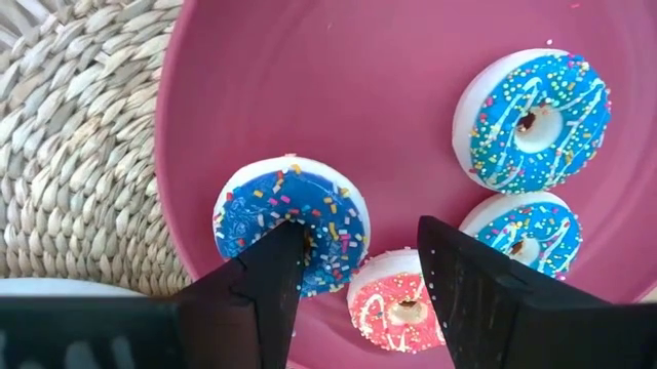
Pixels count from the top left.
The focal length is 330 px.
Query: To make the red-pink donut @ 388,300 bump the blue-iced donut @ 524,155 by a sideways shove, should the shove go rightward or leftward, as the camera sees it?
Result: rightward
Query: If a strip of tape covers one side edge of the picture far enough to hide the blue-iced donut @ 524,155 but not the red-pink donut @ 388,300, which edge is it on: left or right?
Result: right
